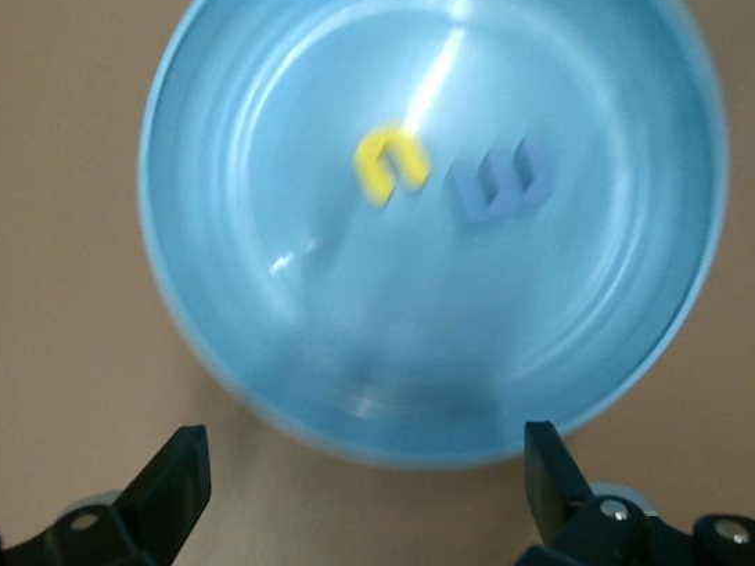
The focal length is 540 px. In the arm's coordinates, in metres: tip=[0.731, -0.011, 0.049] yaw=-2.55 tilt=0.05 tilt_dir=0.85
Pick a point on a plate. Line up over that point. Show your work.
Plate: pixel (220, 110)
Where the gripper would land: (379, 376)
Error right in the image ≈ -0.056 m
Error up in the image ≈ 0.101 m
Image right, in the arm's axes = (cos(yaw), sin(yaw)) = (cos(-2.55), sin(-2.55)) = (-0.830, -0.558)
Image up, in the arm's axes = (-sin(yaw), cos(yaw)) = (0.558, -0.830)
Move = error right * image right + error up * image up = -0.056 * (-0.830, -0.558) + 0.101 * (0.558, -0.830) = (0.103, -0.053) m
New position = tip + move = (0.731, -0.011) + (0.103, -0.053) = (0.834, -0.064) m
Distance to move = sqrt(0.103^2 + (-0.053)^2) = 0.116 m
Already lined up (within 0.02 m)? 0.116 >= 0.02, so no
